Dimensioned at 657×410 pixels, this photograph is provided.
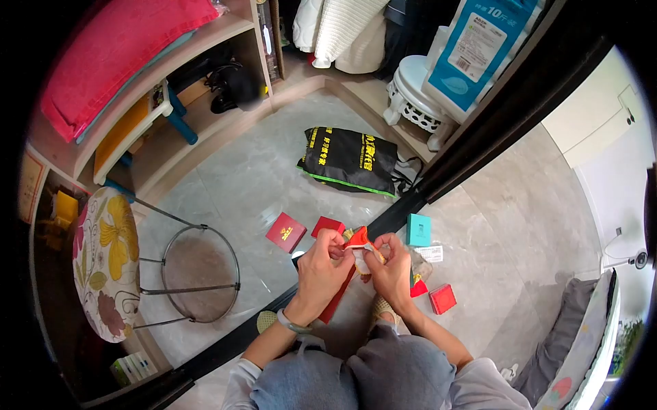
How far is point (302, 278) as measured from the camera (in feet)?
1.007

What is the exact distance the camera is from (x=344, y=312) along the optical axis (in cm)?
59.5

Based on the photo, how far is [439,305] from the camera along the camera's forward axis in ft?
1.922

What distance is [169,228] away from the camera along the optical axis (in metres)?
0.600

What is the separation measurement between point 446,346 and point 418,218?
17.32 inches

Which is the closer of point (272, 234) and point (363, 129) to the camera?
point (272, 234)

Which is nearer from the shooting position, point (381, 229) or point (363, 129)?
point (381, 229)

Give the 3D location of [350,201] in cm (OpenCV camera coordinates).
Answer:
(3.5, -4.8, 69.7)

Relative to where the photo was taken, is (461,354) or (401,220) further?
(401,220)

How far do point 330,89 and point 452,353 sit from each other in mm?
1032

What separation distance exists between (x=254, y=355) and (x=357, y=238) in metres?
0.283

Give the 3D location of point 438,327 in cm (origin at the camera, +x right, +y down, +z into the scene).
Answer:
(17.5, 19.9, 30.8)

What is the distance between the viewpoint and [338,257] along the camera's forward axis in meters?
0.369

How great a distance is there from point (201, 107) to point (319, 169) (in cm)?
59.9

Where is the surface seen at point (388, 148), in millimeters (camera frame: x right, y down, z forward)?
(169, -237, 702)

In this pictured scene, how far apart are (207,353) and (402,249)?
754 mm

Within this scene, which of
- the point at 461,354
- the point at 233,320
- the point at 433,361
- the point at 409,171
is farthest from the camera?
the point at 409,171

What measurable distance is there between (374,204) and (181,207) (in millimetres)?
718

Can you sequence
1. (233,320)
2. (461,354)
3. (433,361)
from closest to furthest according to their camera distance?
(433,361), (461,354), (233,320)

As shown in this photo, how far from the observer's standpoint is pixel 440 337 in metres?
0.298

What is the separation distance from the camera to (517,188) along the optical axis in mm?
786

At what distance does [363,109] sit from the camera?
2.456 feet

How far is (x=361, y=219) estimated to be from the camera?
2.266 ft
